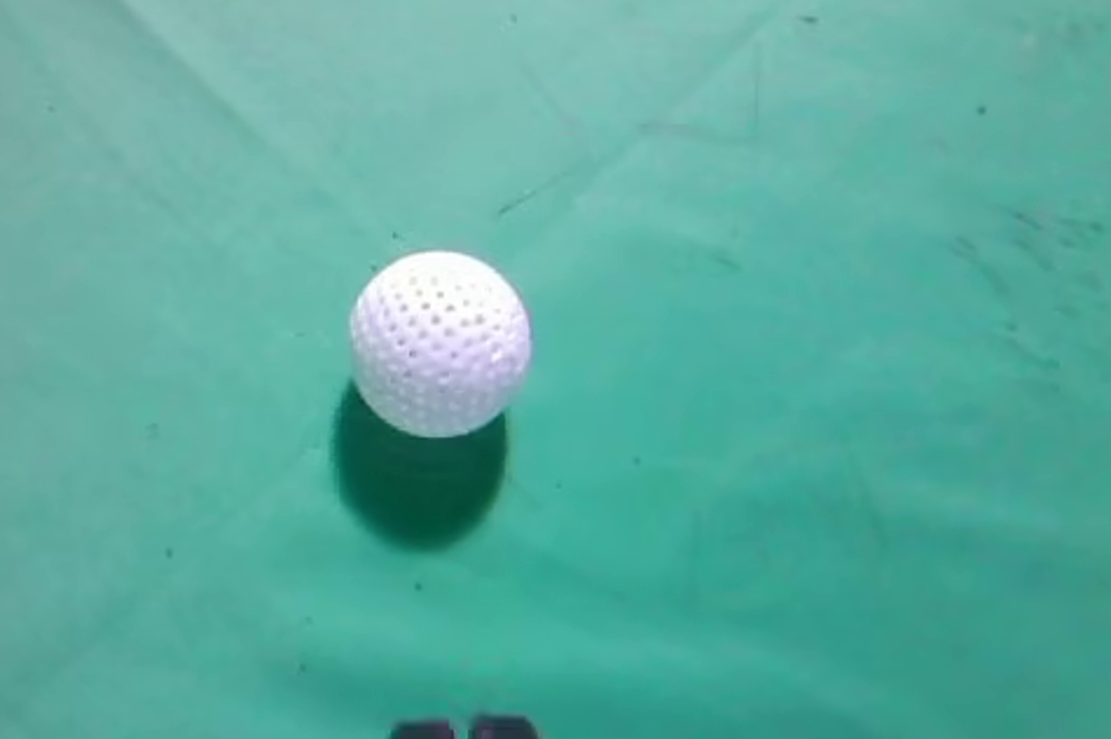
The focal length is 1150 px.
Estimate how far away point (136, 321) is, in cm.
26.7
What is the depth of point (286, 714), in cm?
24.9
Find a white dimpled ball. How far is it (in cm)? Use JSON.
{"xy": [440, 330], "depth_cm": 23.1}
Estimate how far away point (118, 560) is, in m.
0.253
